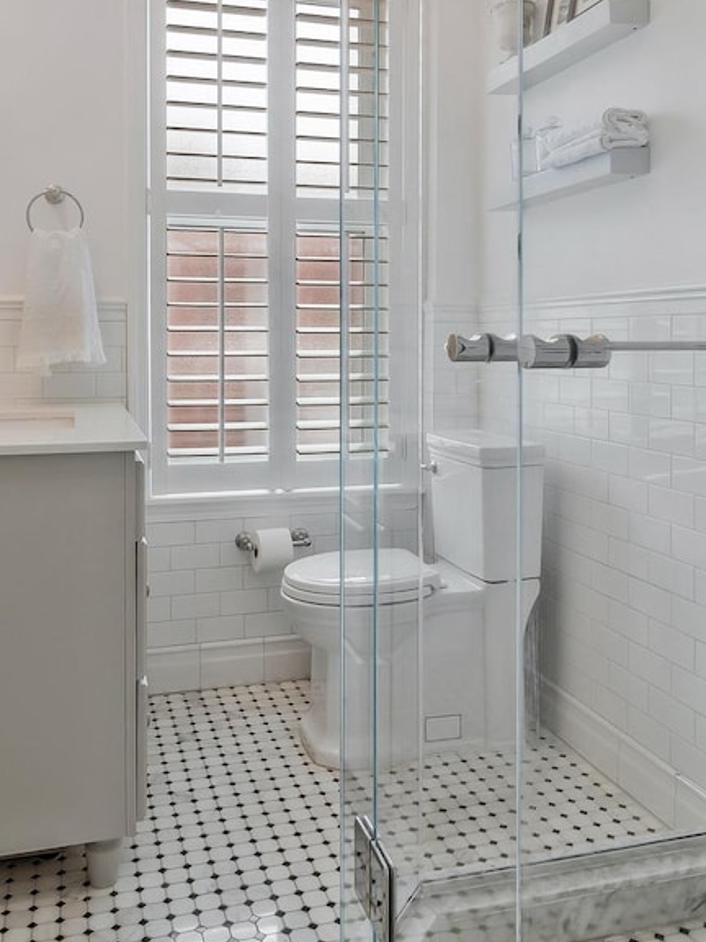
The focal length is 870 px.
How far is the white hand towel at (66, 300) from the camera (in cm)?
237.1
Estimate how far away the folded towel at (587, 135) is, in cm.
122.9
